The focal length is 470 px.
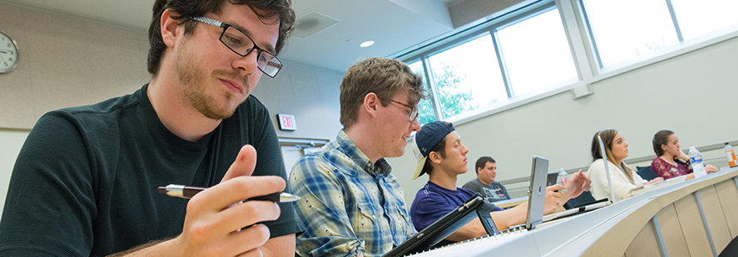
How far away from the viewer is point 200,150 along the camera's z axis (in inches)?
40.0

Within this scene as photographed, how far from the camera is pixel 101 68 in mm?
4264

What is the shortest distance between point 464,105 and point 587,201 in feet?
10.2

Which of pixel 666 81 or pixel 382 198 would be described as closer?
pixel 382 198

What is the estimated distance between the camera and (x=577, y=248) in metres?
0.60

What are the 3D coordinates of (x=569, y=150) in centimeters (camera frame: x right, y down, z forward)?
(248, 28, 587)

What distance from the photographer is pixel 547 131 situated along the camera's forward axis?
19.9ft

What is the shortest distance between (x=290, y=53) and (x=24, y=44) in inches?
117

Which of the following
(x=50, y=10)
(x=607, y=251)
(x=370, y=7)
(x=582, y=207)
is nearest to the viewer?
(x=607, y=251)

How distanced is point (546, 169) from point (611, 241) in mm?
634

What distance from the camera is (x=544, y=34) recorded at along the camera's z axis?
6.29 meters

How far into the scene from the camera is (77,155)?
77 centimetres

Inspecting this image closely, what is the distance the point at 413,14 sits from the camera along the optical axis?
564 centimetres

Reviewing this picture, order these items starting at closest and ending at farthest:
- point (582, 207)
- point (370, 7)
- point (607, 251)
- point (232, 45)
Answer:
1. point (607, 251)
2. point (232, 45)
3. point (582, 207)
4. point (370, 7)

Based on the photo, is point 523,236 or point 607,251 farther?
point 607,251

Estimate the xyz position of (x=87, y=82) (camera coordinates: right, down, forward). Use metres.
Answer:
(-2.51, -0.41, 4.11)

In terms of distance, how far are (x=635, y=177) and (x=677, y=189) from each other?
266cm

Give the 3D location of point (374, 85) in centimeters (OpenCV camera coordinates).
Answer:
(2, -17, 180)

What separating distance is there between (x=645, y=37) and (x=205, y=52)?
594 cm

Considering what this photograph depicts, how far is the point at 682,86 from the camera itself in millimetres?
5266

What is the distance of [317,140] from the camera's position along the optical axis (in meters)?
6.51

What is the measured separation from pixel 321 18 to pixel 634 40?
373 centimetres

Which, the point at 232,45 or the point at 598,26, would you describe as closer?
the point at 232,45
